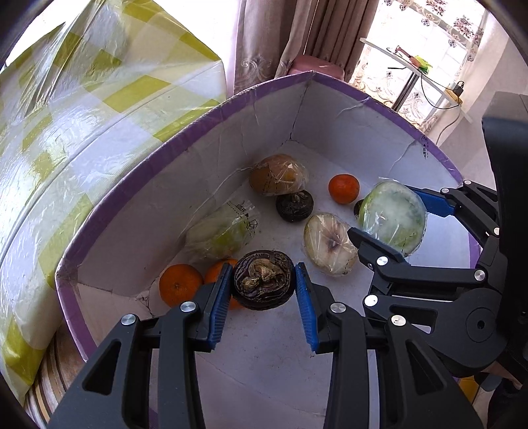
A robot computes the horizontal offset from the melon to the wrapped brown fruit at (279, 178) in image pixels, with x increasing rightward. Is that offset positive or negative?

negative

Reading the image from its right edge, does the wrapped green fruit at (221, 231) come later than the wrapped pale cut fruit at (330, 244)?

yes

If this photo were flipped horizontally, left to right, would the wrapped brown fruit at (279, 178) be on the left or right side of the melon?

right

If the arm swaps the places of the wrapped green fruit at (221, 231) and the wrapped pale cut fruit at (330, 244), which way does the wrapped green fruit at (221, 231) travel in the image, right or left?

right

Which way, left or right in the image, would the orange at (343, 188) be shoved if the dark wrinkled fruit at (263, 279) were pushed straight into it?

right

